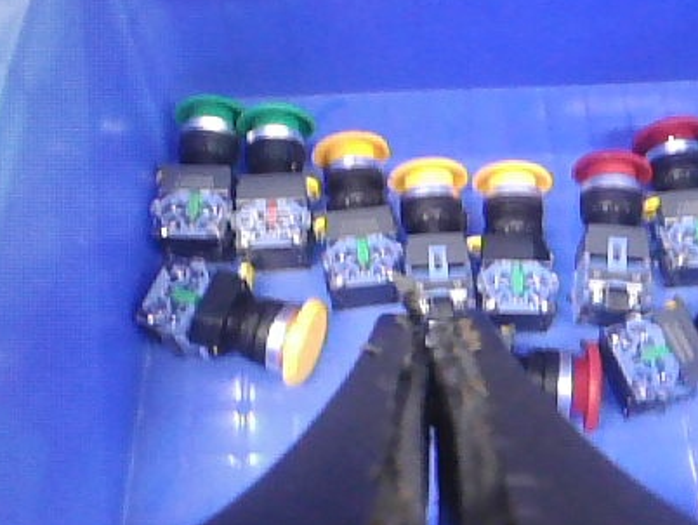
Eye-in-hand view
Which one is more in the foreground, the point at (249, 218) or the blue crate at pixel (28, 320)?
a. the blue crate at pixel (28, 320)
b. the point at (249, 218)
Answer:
a
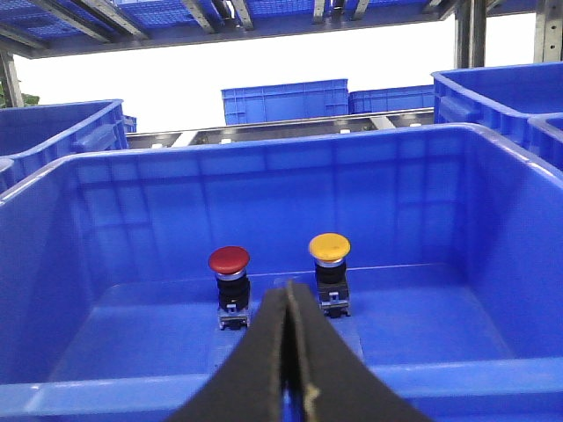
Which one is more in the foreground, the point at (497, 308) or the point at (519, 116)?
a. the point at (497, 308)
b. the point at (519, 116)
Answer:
a
